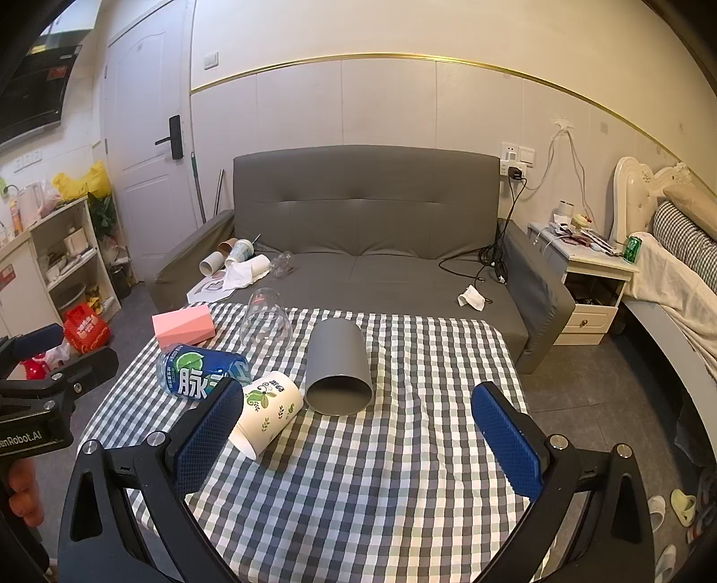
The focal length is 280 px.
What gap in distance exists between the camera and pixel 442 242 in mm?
1058

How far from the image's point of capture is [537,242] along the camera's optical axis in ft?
3.33

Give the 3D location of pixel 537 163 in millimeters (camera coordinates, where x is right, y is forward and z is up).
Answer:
(807, 933, 623)

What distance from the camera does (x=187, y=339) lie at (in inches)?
13.95

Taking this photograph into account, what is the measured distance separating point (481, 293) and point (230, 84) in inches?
55.91

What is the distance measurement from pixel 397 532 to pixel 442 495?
0.06 metres

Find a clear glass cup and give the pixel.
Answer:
[265, 323]

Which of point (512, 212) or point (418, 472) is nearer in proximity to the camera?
point (418, 472)

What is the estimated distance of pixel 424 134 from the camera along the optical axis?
3.190 ft

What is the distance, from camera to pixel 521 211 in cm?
107.3

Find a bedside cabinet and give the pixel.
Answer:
(592, 278)

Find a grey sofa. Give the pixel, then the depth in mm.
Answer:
[367,232], 1086 mm

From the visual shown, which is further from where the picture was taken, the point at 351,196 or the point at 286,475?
the point at 351,196

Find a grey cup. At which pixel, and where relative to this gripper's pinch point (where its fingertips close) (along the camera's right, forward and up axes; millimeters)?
(339,367), offset (-19, 133, -27)

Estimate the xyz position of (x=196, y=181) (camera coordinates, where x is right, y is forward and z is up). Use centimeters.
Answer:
(-74.9, 103.4, 55.5)

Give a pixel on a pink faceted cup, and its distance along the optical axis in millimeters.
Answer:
[183,328], 347 millimeters

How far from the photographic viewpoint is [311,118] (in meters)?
0.98

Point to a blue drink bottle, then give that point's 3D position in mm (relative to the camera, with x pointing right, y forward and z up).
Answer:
(199, 367), at (-173, 259, -71)

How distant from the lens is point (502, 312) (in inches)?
30.61

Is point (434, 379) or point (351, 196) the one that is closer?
point (434, 379)

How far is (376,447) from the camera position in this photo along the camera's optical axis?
0.830 feet

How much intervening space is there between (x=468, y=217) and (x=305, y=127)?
0.78 m

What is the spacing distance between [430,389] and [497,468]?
129 millimetres
